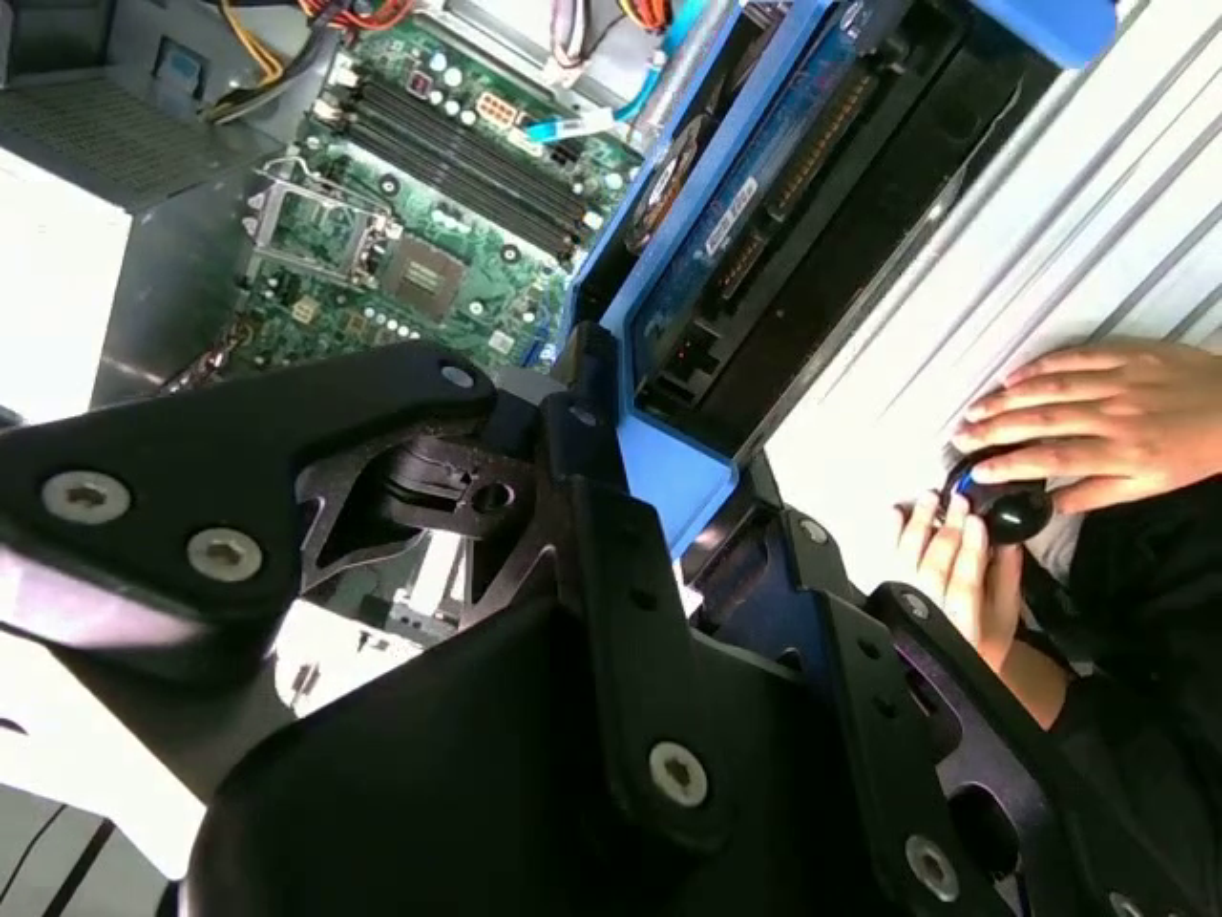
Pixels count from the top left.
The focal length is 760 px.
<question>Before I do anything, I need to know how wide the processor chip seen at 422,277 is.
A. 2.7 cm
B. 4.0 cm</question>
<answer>B</answer>
